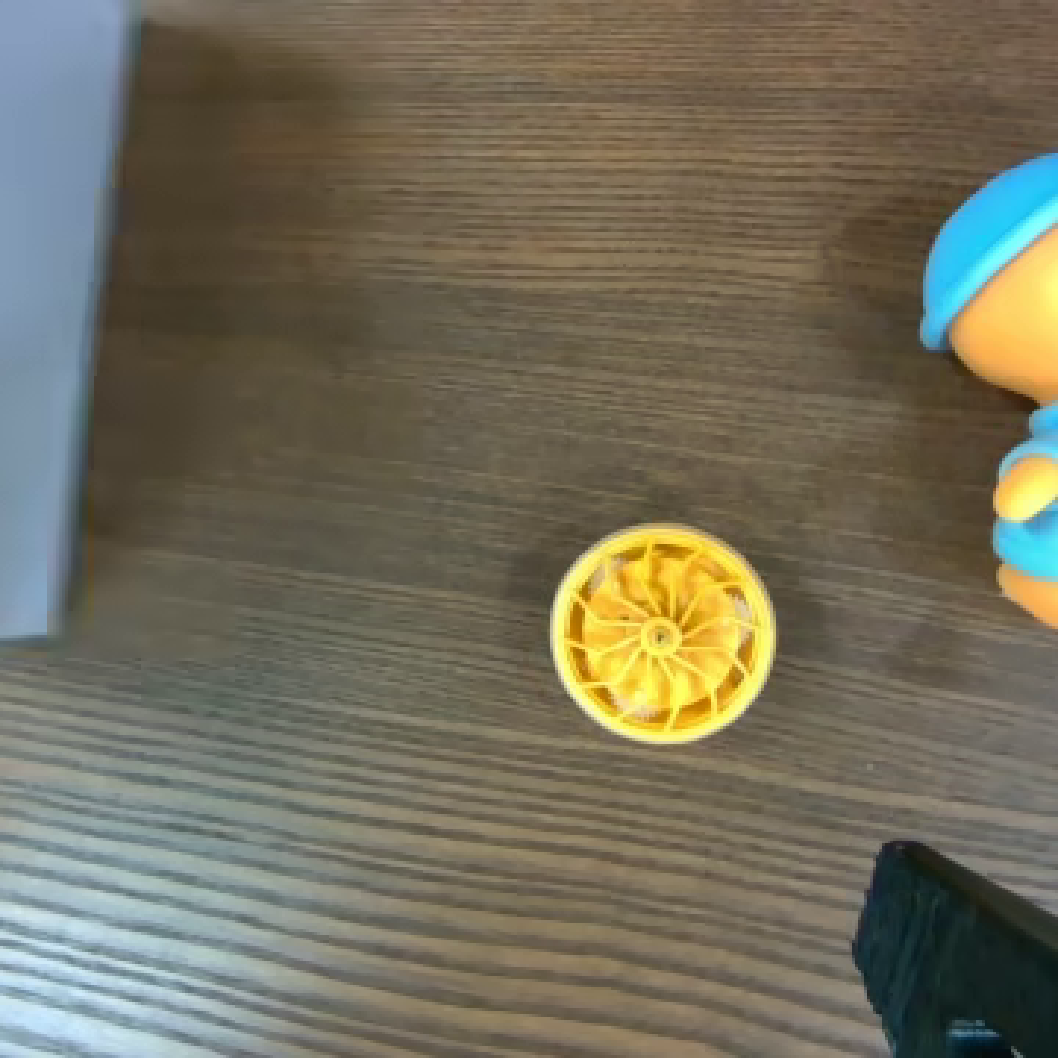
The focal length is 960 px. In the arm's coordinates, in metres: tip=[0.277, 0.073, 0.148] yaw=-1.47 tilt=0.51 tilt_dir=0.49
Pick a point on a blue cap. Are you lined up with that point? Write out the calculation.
Blue cap: pixel (1018, 224)
Where the gripper would land: (542, 686)
Offset right in the image ≈ 0.100 m
Offset up in the image ≈ 0.101 m
Image right, in the arm's axes = (cos(yaw), sin(yaw)) = (cos(-1.47), sin(-1.47)) = (0.101, -0.995)
Image up, in the arm's axes = (-sin(yaw), cos(yaw)) = (0.995, 0.101)
Move = offset right * image right + offset up * image up = 0.100 * (0.101, -0.995) + 0.101 * (0.995, 0.101) = (0.111, -0.089) m
Goal = tip + move = (0.277, 0.073) + (0.111, -0.089) = (0.388, -0.016) m
Distance to move = sqrt(0.111^2 + (-0.089)^2) = 0.142 m
Lined up (within 0.02 m)? 0.142 >= 0.02, so no
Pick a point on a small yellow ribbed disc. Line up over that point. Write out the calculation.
Small yellow ribbed disc: pixel (659, 630)
Where the gripper would land: (542, 686)
Offset right in the image ≈ 0.029 m
Offset up in the image ≈ 0.017 m
Image right, in the arm's axes = (cos(yaw), sin(yaw)) = (cos(-1.47), sin(-1.47)) = (0.101, -0.995)
Image up, in the arm's axes = (-sin(yaw), cos(yaw)) = (0.995, 0.101)
Move = offset right * image right + offset up * image up = 0.029 * (0.101, -0.995) + 0.017 * (0.995, 0.101) = (0.020, -0.027) m
Goal = tip + move = (0.277, 0.073) + (0.020, -0.027) = (0.297, 0.046) m
Distance to move = sqrt(0.020^2 + (-0.027)^2) = 0.034 m
Lined up to begin with (within 0.02 m)? 0.034 >= 0.02, so no
